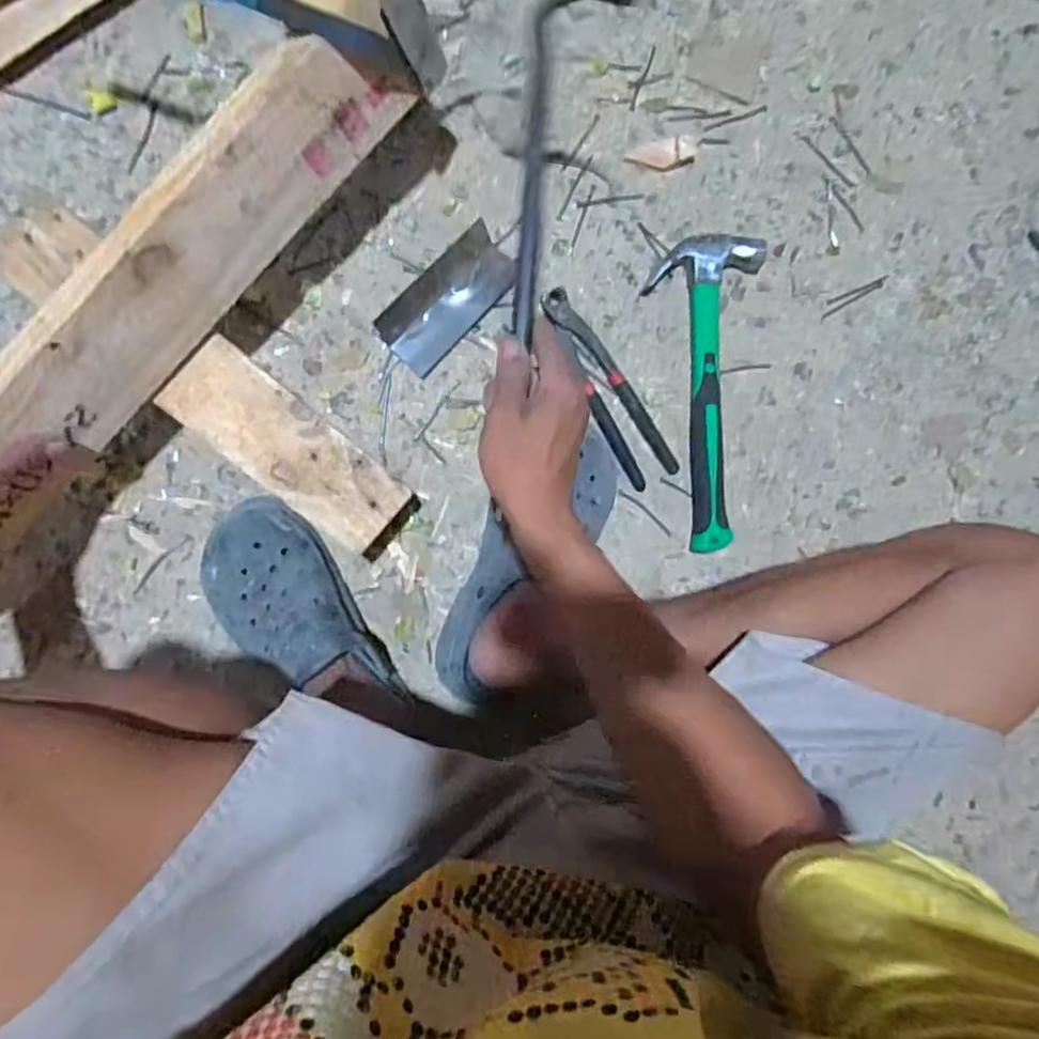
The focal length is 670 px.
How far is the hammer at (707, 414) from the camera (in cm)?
70.1
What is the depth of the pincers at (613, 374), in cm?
68.8
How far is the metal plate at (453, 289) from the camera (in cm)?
66.5
